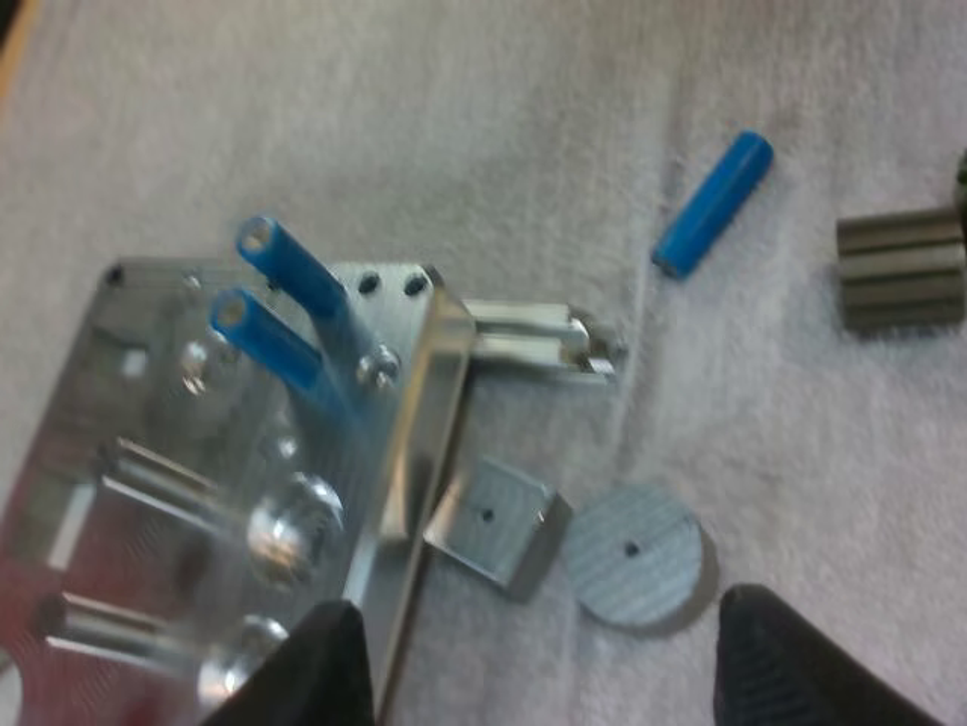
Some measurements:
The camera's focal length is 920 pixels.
### Sanity check: how long is the blue cylinder at (741, 170) really?
0.068 meters

